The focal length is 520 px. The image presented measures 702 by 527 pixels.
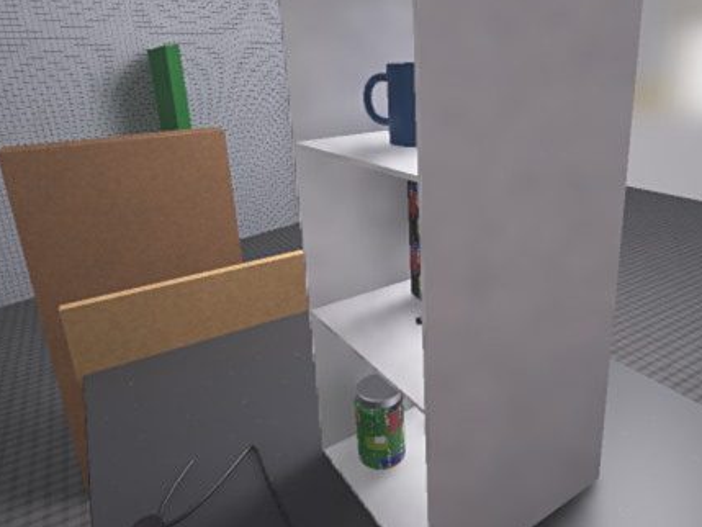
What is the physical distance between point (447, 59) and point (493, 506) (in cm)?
46.5

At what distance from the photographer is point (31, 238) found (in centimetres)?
147.7

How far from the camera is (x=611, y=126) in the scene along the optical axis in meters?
0.49

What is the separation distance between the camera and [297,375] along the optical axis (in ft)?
3.14

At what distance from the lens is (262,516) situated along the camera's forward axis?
680 mm

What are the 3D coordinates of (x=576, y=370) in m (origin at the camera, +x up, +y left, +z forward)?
(-0.122, -0.257, 0.580)

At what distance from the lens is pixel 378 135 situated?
627 millimetres

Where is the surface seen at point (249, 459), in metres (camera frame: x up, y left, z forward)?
(-0.275, 0.141, 0.774)

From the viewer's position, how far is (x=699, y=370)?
2.10 m

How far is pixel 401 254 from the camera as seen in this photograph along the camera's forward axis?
733 mm

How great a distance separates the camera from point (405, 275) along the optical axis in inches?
29.41

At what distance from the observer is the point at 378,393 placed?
0.69m

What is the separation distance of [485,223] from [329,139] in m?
0.25

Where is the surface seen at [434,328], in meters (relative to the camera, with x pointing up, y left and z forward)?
(-0.056, -0.073, 0.449)

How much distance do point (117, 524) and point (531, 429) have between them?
516 millimetres
